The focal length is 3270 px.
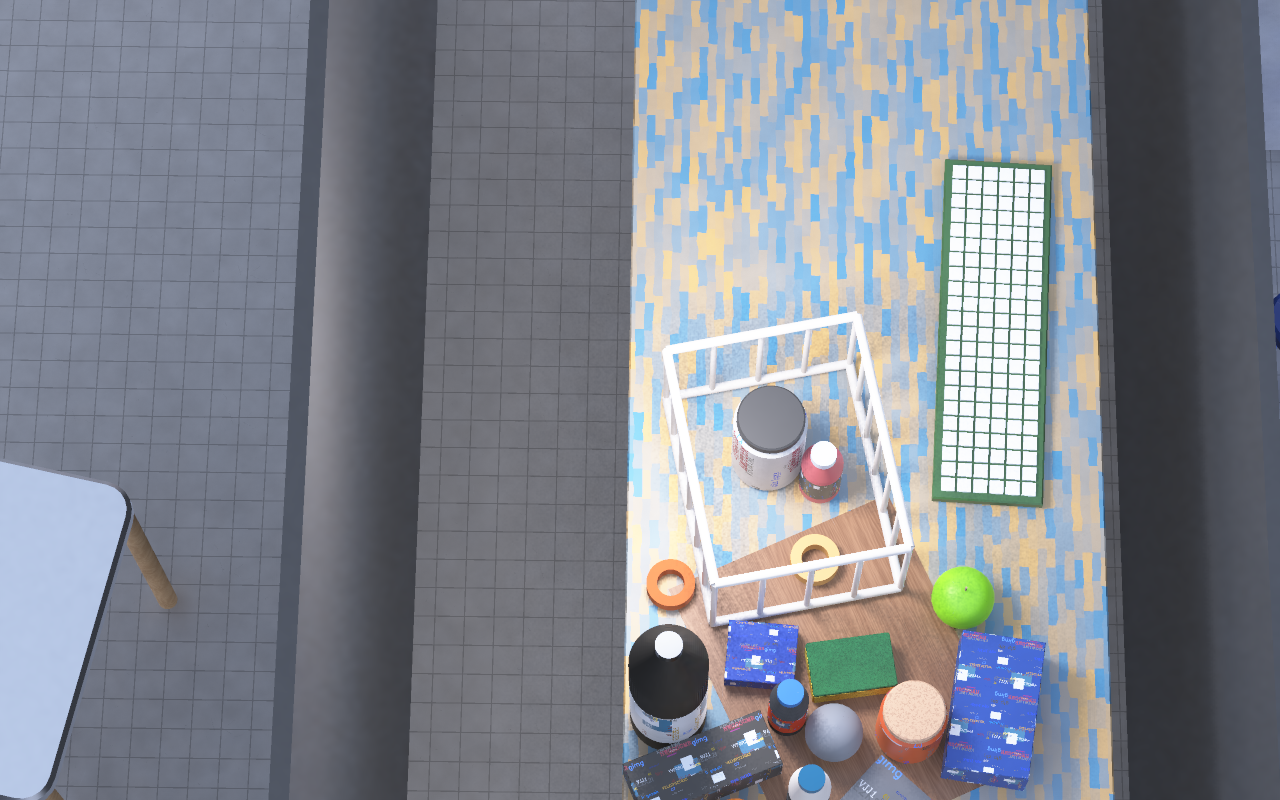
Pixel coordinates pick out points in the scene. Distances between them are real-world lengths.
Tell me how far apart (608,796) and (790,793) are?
1.019 metres

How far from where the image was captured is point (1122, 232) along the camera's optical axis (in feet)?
15.600

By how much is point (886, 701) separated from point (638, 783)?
29.4 centimetres

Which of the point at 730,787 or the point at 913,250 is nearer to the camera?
the point at 730,787

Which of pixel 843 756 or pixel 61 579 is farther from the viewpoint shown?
pixel 61 579

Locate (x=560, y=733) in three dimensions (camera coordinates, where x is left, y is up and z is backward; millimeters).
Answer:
(113, -474, -4649)

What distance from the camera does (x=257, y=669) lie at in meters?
4.682

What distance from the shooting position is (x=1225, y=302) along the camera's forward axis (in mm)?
3860

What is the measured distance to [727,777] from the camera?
145.13 inches

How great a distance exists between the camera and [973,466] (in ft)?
12.630

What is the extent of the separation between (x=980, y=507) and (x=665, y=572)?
1.247 ft

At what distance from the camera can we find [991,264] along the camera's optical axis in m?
3.930

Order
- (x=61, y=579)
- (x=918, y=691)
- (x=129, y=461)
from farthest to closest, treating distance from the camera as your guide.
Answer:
1. (x=129, y=461)
2. (x=61, y=579)
3. (x=918, y=691)

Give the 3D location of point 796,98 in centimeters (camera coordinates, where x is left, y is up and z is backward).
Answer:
(-19.3, 37.1, -402.1)

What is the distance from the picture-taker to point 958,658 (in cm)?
374.1

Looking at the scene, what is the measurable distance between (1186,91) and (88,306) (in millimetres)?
1688

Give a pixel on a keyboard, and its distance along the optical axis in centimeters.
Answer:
(992,334), 390.3 centimeters

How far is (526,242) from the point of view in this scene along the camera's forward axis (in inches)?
192.71
